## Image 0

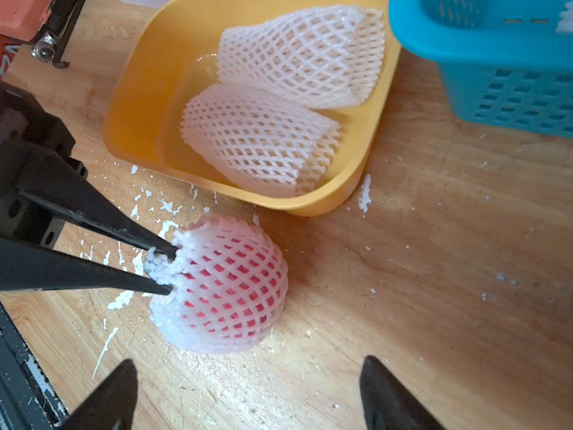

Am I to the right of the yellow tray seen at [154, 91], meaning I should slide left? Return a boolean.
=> True
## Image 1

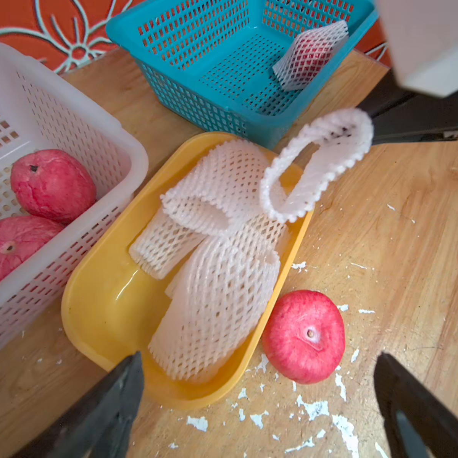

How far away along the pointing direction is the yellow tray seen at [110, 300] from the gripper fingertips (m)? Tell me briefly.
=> 0.149 m or so.
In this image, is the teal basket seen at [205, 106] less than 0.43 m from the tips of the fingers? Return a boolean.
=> True
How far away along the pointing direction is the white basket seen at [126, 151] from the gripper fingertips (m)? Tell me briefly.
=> It's 0.194 m.
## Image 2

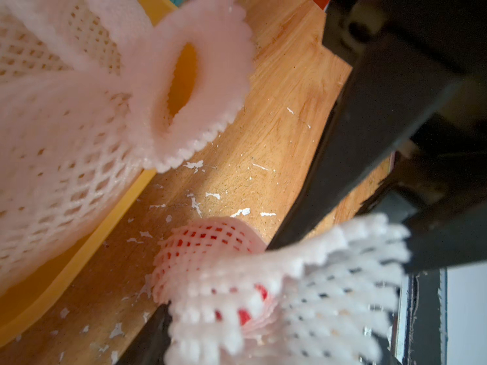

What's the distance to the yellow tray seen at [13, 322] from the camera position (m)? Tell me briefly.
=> It's about 0.086 m away.
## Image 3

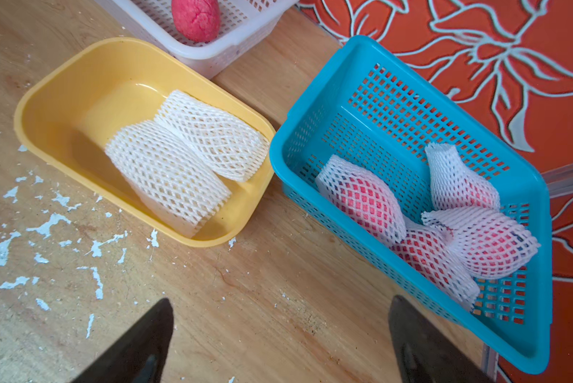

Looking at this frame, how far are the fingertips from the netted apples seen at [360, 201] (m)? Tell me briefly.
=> Approximately 0.210 m.
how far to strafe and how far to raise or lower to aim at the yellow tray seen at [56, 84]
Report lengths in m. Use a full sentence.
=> Move 0.238 m left and 0.051 m up to align with the yellow tray seen at [56, 84].
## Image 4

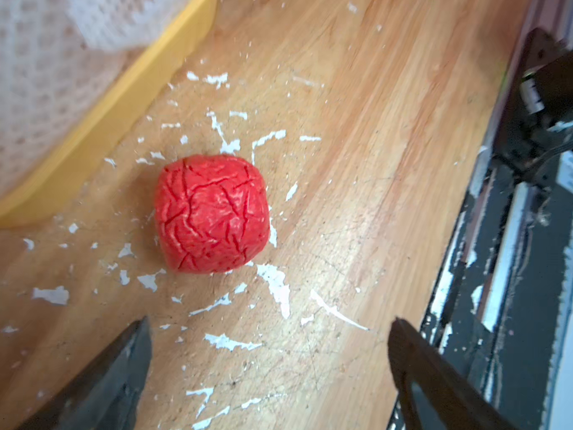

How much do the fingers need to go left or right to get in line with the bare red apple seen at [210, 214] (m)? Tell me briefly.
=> Best guess: 0.029 m left.
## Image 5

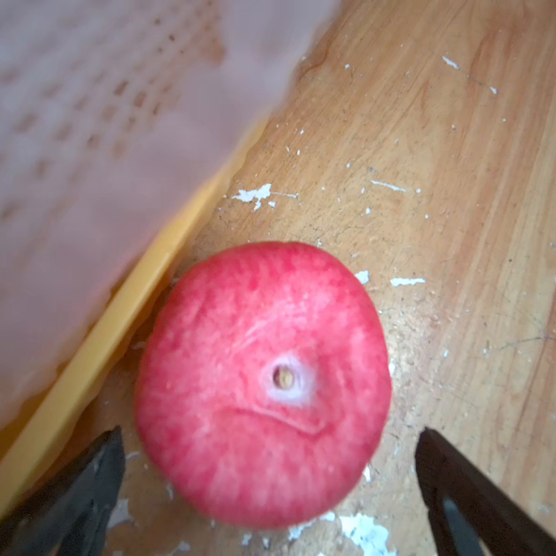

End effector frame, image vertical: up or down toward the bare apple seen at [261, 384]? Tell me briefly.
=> Up, in the image.
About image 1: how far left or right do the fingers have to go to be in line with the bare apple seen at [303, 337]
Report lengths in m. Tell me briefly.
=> It's 0.042 m right.
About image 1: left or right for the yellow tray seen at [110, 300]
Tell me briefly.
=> That's left.
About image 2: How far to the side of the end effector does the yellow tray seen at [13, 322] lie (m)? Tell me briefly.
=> 0.085 m left, more or less.
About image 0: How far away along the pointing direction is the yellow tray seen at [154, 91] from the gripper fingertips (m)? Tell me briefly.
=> About 0.267 m along the axis.
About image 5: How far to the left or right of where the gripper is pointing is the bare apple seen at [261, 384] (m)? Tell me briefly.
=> Maybe 0.002 m left.
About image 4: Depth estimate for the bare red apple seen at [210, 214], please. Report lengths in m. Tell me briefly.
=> That's 0.137 m.
